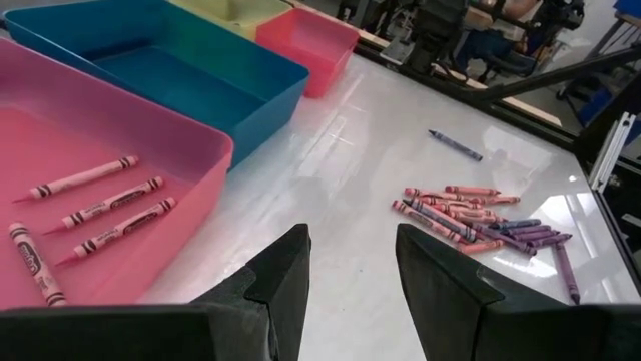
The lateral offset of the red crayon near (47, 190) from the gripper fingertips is twenty-two centimetres left.
